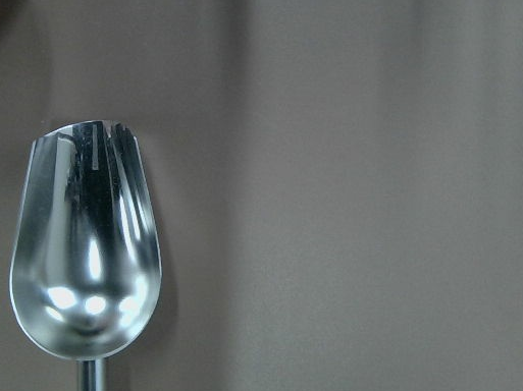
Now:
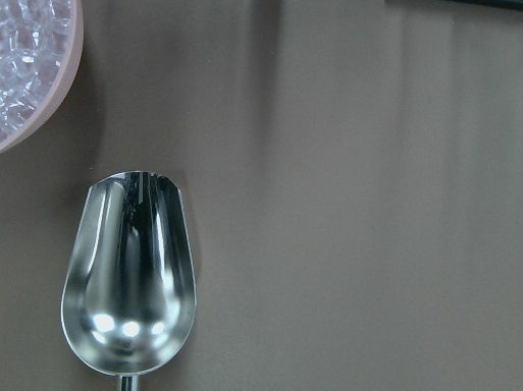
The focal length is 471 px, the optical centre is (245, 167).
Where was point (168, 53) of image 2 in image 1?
out of view
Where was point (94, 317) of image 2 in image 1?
[50, 291]
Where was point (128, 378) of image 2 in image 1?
[91, 362]
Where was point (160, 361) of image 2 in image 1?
[127, 341]
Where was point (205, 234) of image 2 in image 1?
[178, 190]
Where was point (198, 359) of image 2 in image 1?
[184, 336]
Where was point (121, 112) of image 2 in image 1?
[66, 52]
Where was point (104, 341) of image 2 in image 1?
[63, 319]
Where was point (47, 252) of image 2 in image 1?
[3, 222]
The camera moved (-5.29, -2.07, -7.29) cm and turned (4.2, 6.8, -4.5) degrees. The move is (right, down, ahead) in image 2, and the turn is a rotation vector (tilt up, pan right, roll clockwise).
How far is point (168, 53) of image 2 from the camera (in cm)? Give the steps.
Match in image 1: out of view, so can't triangulate
Depth by eye ~ 38.1 cm
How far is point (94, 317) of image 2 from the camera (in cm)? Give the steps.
Match in image 1: (50, 291)
Lens distortion: small
Corrected for the turn = (50, 291) rotated by (-4.2, -6.8, 4.5) degrees = (-36, 318)
Parallax in x = -36 - 94 = -130 px
Pixels from centre = -36 - 245 = -281 px
Depth = (focal length * move right - pixels from centre * move ahead) / parallax = (471 * (-5.29) - (-281) * (-7.29)) / (-130) = (-2491.59 - 2048.49) / (-130) = -4540.08 / (-130) = 34.9 cm
